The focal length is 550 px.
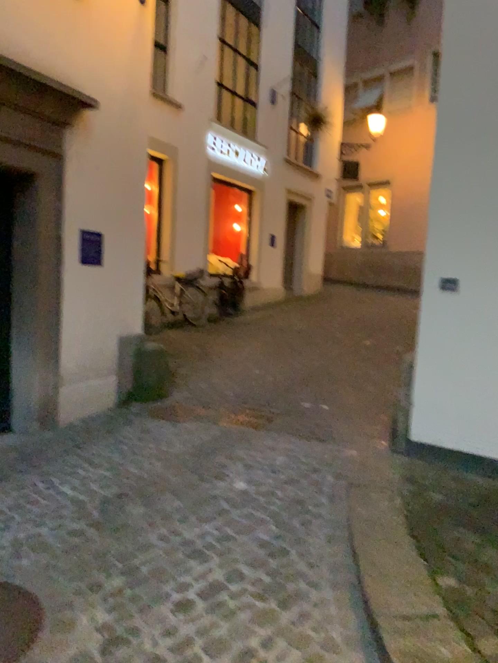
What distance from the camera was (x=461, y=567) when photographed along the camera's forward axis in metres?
2.32

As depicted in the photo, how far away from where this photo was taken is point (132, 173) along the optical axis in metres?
4.86

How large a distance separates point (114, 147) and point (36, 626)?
378 centimetres

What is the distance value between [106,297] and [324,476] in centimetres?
250

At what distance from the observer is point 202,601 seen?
85.0 inches

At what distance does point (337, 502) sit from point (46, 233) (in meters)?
2.89

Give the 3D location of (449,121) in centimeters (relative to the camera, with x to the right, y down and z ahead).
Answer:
(125, -126, 341)

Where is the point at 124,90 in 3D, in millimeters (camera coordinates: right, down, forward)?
(-1092, -2068, 4863)

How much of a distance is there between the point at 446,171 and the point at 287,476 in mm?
2146

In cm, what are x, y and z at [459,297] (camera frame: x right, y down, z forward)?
(133, -17, 346)

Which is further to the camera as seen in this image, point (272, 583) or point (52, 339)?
point (52, 339)

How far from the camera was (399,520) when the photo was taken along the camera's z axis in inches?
107

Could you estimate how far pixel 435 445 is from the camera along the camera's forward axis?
357 cm

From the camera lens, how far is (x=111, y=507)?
9.57 ft

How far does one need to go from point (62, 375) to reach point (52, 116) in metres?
1.97

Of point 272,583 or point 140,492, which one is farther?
point 140,492

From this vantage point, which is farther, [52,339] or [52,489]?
[52,339]

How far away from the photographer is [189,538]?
261 centimetres

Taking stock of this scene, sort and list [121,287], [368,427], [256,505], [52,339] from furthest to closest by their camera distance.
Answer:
[121,287]
[368,427]
[52,339]
[256,505]

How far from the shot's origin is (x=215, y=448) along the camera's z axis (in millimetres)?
3811

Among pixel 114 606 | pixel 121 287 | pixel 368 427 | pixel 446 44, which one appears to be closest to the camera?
pixel 114 606

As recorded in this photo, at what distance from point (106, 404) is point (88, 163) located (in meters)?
2.04

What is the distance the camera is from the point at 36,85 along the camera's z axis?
3.92 metres
